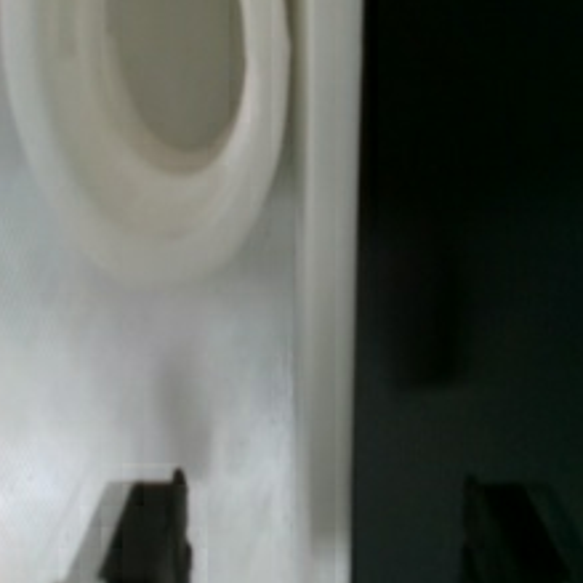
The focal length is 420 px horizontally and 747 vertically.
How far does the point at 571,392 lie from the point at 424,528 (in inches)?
1.57

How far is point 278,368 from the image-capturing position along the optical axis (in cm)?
9.3

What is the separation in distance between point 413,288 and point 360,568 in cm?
4.4

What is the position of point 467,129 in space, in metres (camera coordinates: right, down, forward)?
(0.036, -0.019, 0.086)

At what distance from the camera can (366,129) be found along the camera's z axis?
3.33 inches

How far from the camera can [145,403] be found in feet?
0.297

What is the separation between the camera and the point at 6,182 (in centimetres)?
7.8

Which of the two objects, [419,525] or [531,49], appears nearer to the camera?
[531,49]

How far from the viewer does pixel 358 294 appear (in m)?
0.092

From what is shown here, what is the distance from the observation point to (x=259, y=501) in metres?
0.100

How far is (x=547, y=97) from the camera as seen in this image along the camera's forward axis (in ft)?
0.281

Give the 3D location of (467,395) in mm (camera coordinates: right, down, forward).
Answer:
(42, 14, 99)

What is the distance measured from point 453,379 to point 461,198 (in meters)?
0.025

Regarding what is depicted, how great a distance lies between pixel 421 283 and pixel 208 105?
0.164 feet

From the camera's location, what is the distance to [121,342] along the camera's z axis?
0.088 meters

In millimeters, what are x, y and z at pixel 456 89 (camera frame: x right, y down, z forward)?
(33, -23, 84)

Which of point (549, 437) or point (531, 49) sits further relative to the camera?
point (549, 437)

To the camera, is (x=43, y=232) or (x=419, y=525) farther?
(x=419, y=525)

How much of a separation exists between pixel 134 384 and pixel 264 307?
29 millimetres

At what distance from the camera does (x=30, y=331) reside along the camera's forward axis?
8.5cm
